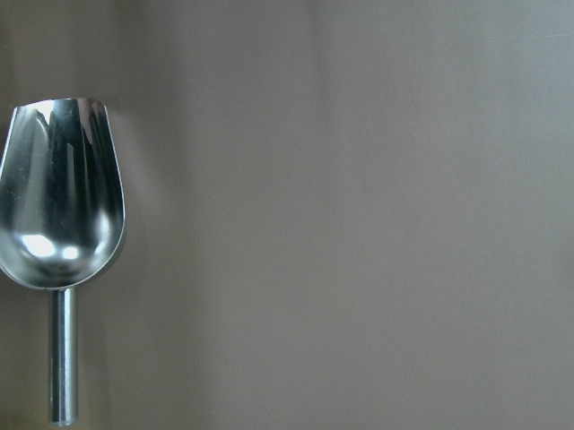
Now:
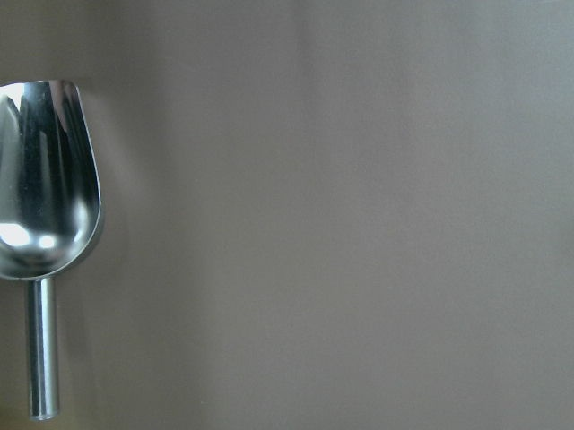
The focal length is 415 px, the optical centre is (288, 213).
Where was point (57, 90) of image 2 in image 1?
[85, 107]
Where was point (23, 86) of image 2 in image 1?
[53, 102]
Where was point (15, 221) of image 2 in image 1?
[40, 232]
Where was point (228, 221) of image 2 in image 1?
[243, 236]
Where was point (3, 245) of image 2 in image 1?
[29, 256]
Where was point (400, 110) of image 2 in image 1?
[411, 134]
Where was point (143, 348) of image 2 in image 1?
[157, 357]
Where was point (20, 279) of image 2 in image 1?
[45, 288]
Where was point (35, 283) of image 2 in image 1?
[59, 293]
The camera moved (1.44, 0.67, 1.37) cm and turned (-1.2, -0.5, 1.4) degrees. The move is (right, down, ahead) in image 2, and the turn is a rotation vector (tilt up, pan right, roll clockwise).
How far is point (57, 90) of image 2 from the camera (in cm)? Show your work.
In image 1: (85, 107)
Lens distortion: small
Without the rotation = (85, 107) rotated by (1.2, 0.5, -1.4) degrees = (86, 103)
Shift in x = 86 - 57 = 29 px
Pixels from centre = 86 - 288 = -202 px
Depth = (focal length * move right - pixels from centre * move ahead) / shift = (415 * 1.44 - (-202) * 1.37) / 29 = (597.6 - (-276.74)) / 29 = 874.34 / 29 = 30.1 cm
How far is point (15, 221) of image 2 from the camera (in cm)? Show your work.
In image 1: (40, 232)
Lens distortion: small
Without the rotation = (40, 232) rotated by (1.2, 0.5, -1.4) degrees = (46, 229)
Shift in x = 46 - 15 = 31 px
Pixels from centre = 46 - 288 = -242 px
Depth = (focal length * move right - pixels from centre * move ahead) / shift = (415 * 1.44 - (-242) * 1.37) / 31 = (597.6 - (-331.54)) / 31 = 929.14 / 31 = 30.0 cm
